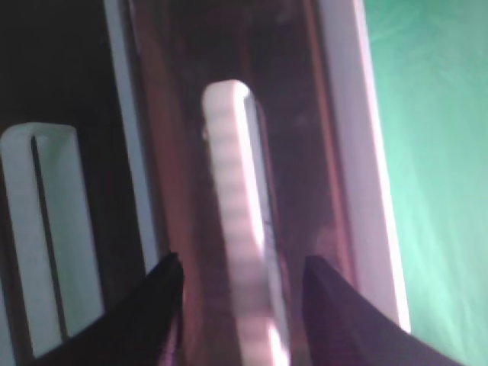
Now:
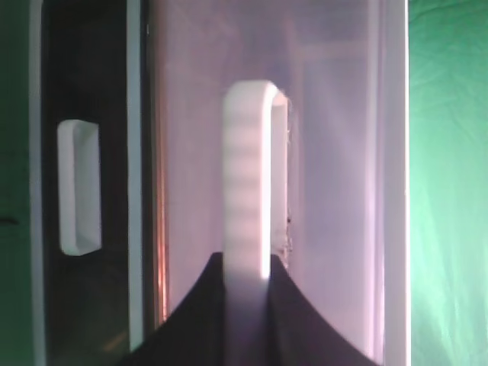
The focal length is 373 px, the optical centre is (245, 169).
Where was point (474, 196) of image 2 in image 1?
[476, 173]
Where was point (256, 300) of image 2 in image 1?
moved
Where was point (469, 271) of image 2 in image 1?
[478, 265]
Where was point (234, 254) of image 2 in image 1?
moved
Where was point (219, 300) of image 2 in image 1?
on the gripper
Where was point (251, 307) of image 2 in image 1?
moved
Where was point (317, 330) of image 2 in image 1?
on the gripper
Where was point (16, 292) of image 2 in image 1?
out of view
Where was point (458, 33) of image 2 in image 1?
out of view
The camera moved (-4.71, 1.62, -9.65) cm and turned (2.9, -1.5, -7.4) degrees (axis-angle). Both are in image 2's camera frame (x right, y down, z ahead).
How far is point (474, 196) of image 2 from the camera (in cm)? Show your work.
Match in image 1: (476, 173)
Lens distortion: small
With the camera's turn undone = (476, 173) rotated by (-2.9, 1.5, 7.4) degrees = (487, 223)
Parallax in y = 223 - 196 = 27 px
Pixels from centre = 223 - 169 = 54 px
Depth = (focal length * move down - pixels from centre * move ahead) / parallax = (373 * 1.62 - 54 * (-9.65)) / 27 = (604.26 - (-521.1)) / 27 = 1125.36 / 27 = 41.7 cm
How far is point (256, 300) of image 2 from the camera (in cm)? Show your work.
Match in image 1: it moved, so can't triangulate
Estimated depth: about 9.4 cm
